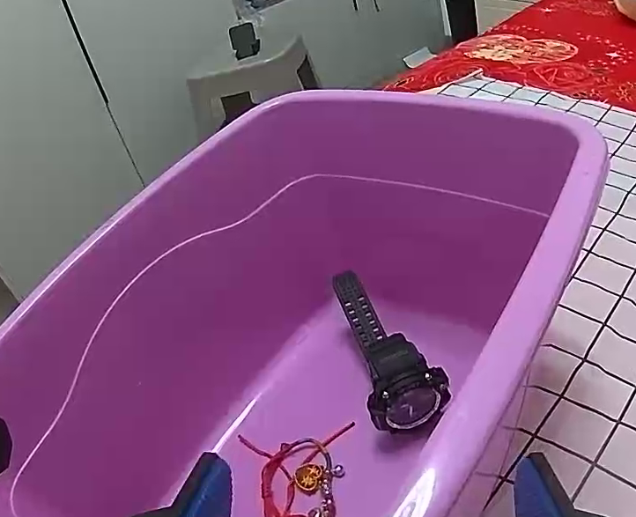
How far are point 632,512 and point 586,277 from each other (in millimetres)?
214

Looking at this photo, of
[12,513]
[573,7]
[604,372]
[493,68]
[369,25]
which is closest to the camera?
[12,513]

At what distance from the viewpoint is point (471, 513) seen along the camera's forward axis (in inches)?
10.65

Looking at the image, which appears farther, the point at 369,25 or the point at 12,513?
the point at 369,25

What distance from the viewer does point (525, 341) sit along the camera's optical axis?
0.170 meters

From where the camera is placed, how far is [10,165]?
4.329 feet

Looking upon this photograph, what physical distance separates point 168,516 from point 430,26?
248.5 cm

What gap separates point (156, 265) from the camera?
34.1 cm

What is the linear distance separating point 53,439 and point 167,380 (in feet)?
0.306

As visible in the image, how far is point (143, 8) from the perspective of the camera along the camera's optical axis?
4.642 ft

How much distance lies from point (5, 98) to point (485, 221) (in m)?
1.383

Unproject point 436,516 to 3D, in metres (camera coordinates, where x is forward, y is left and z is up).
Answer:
(0.135, -0.032, -0.071)

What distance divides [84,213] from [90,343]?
1355 mm

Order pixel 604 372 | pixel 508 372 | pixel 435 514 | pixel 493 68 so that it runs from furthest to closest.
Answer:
1. pixel 493 68
2. pixel 604 372
3. pixel 508 372
4. pixel 435 514

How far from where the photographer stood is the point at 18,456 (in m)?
0.268

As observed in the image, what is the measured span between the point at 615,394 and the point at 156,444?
32.9 centimetres

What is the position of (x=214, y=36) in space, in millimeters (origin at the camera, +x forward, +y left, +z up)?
(1607, 338, 713)

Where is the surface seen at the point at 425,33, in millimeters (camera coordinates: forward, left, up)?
(2250, -450, 1020)

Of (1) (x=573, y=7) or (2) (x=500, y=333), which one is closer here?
(2) (x=500, y=333)

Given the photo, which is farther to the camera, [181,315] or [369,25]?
[369,25]

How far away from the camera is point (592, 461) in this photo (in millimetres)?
302

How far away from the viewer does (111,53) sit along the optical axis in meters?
1.405

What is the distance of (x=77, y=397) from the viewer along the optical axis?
0.302m
